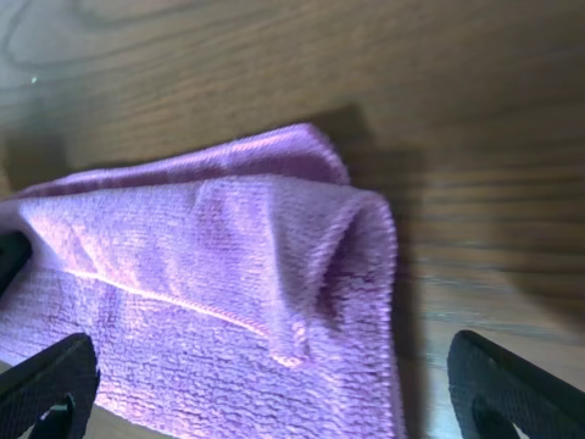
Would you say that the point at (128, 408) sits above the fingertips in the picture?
No.
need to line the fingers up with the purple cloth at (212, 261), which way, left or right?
Left.
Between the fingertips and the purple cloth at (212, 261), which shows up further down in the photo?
The fingertips.
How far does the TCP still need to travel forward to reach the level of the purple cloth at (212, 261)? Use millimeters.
About 64 mm.
